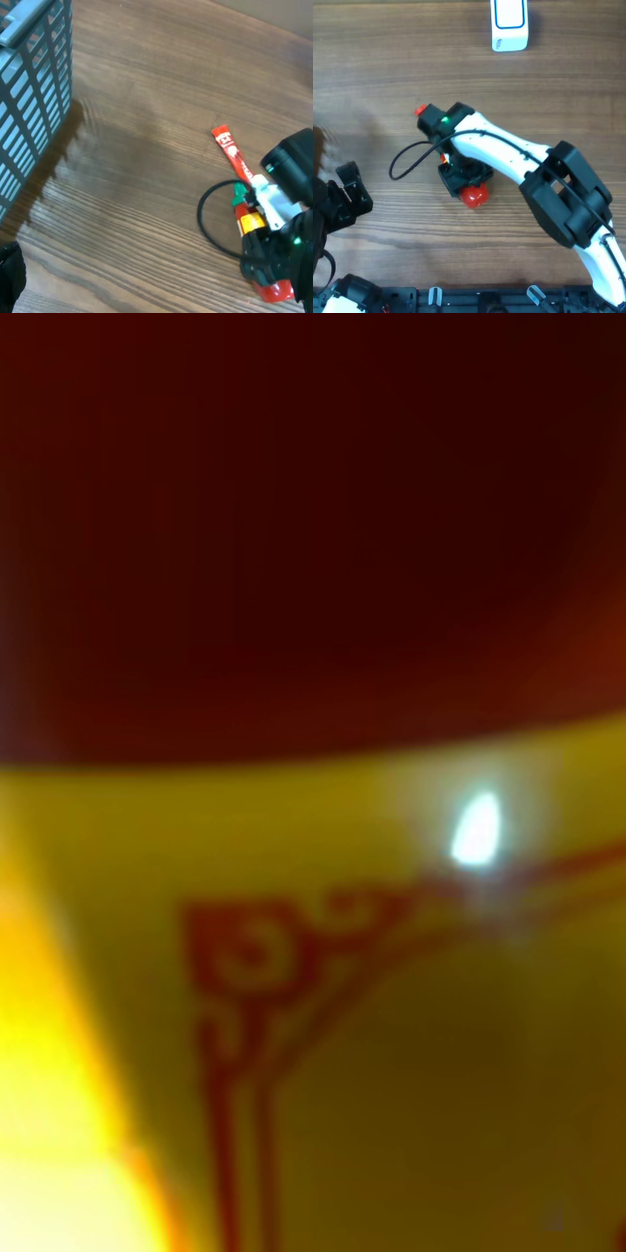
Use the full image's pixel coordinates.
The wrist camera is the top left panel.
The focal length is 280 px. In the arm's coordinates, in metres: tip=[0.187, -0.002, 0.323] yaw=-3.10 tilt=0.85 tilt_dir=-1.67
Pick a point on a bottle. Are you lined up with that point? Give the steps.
Bottle: at (274, 290)
Spot straight below the gripper: (122, 266)
Error right in the picture ≈ 0.198 m
Error up in the picture ≈ -0.028 m
Picture right, in the arm's axes = (cos(yaw), sin(yaw)) = (cos(-3.10), sin(-3.10)) = (-0.999, -0.042)
Picture up, in the arm's axes = (-sin(yaw), cos(yaw)) = (0.042, -0.999)
Move = error right * picture right + error up * picture up = 0.198 * (-0.999, -0.042) + (-0.028) * (0.042, -0.999) = (-0.199, 0.020) m
Target = tip + move = (0.187, -0.002) + (-0.199, 0.020) = (-0.012, 0.018) m
Length of the move = sqrt((-0.199)^2 + 0.020^2) = 0.200 m
Lined up (within 0.02 m)? 0.200 >= 0.02, so no
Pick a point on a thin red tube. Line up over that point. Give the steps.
Thin red tube: at (230, 149)
Spot straight below the gripper: (122, 266)
Error right in the picture ≈ 0.175 m
Error up in the picture ≈ 0.191 m
Picture right, in the arm's axes = (cos(yaw), sin(yaw)) = (cos(-3.10), sin(-3.10)) = (-0.999, -0.042)
Picture up, in the arm's axes = (-sin(yaw), cos(yaw)) = (0.042, -0.999)
Move = error right * picture right + error up * picture up = 0.175 * (-0.999, -0.042) + 0.191 * (0.042, -0.999) = (-0.167, -0.198) m
Target = tip + move = (0.187, -0.002) + (-0.167, -0.198) = (0.020, -0.200) m
Length of the move = sqrt((-0.167)^2 + (-0.198)^2) = 0.259 m
Lined up to begin with (within 0.02 m)? 0.259 >= 0.02, so no
